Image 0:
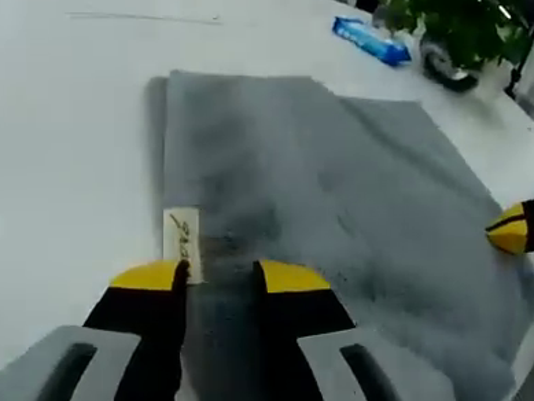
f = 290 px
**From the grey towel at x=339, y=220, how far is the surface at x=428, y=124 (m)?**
roughly 0.279 meters

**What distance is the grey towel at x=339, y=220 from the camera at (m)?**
roughly 0.171 meters

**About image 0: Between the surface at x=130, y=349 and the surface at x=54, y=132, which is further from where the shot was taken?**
the surface at x=54, y=132

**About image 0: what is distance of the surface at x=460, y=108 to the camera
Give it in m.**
roughly 0.494 meters

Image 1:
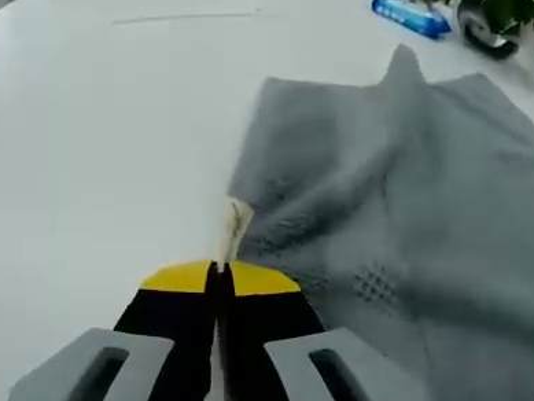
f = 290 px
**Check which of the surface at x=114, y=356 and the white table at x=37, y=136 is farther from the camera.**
the white table at x=37, y=136

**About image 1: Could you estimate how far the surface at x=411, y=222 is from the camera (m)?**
roughly 0.156 meters

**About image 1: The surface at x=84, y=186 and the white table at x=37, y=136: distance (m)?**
roughly 0.079 meters

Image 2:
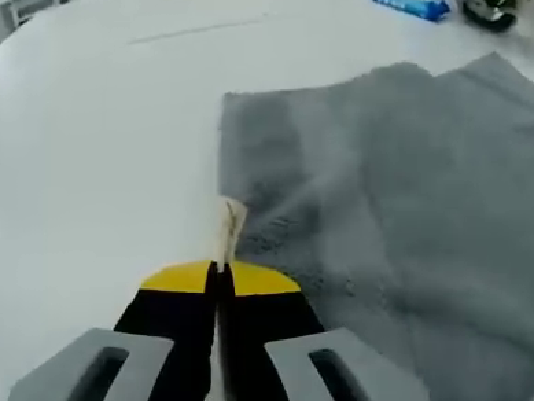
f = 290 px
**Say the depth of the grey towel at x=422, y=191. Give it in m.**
roughly 0.163 meters

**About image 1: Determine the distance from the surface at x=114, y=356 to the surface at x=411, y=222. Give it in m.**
roughly 0.156 meters

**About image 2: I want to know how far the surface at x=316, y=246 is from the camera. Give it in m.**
roughly 0.141 meters

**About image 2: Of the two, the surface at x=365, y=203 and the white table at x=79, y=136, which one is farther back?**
the white table at x=79, y=136

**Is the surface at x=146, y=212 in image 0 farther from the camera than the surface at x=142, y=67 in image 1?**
nope

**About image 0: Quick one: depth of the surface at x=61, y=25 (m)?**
roughly 0.257 meters

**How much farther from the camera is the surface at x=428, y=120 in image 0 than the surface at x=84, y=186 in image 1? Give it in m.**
0.204 meters

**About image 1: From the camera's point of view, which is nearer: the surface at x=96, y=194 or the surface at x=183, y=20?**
the surface at x=96, y=194

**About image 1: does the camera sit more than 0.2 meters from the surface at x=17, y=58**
yep

